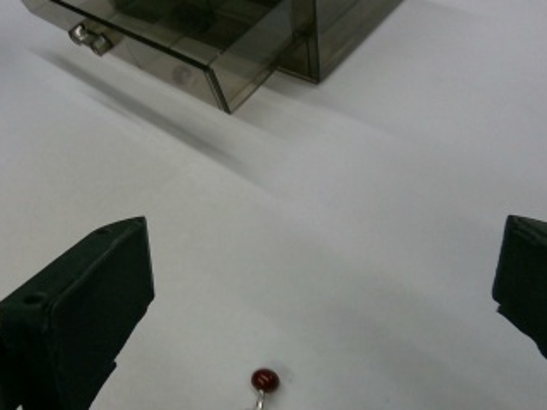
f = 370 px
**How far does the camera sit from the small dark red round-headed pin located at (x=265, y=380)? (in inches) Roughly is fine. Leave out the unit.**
6

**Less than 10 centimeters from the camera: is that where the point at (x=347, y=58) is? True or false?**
False.

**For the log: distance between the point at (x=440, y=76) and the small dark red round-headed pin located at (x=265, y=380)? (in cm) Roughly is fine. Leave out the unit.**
21

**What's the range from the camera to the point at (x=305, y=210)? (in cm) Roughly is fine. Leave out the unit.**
20

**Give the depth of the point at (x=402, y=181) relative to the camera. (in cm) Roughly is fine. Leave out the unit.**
20

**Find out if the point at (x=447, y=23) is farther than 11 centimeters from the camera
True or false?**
True.

